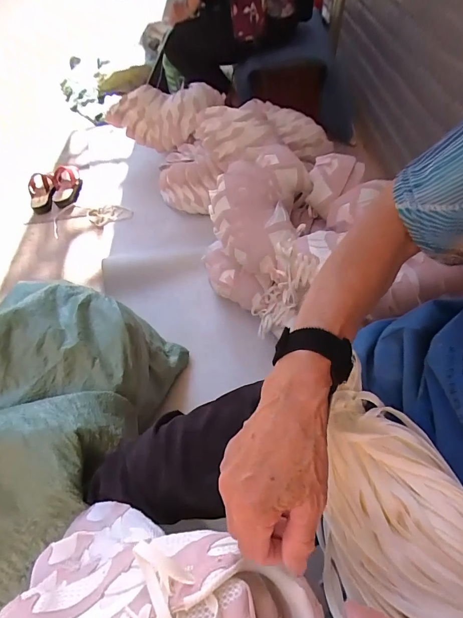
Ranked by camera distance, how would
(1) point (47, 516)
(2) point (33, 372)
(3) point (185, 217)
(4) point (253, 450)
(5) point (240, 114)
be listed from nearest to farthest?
(4) point (253, 450)
(1) point (47, 516)
(2) point (33, 372)
(5) point (240, 114)
(3) point (185, 217)

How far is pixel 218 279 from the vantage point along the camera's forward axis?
91.0 centimetres

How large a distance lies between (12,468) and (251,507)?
39.7 centimetres

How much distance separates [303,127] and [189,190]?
0.412m

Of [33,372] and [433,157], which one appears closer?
[433,157]

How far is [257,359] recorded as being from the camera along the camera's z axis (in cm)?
84.9

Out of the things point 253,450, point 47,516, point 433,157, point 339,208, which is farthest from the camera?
point 339,208

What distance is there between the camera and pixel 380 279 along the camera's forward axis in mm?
307

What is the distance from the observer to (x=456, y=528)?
0.266 meters

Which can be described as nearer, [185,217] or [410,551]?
[410,551]

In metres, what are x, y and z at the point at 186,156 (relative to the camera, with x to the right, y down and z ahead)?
(-0.167, -0.567, 1.339)

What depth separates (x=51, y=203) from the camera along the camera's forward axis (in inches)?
54.31

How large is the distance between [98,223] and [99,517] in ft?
3.469

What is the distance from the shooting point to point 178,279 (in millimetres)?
1105

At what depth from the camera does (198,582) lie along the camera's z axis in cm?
25.5

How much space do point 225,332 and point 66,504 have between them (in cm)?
50.5

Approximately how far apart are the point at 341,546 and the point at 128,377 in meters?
0.419

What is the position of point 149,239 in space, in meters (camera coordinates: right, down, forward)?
(-0.295, -0.252, 1.298)

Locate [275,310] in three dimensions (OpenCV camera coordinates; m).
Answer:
(0.100, 0.004, 0.823)

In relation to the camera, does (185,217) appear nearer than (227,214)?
No

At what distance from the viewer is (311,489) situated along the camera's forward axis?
0.239m

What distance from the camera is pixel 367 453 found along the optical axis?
307 mm

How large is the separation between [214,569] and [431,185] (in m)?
0.332
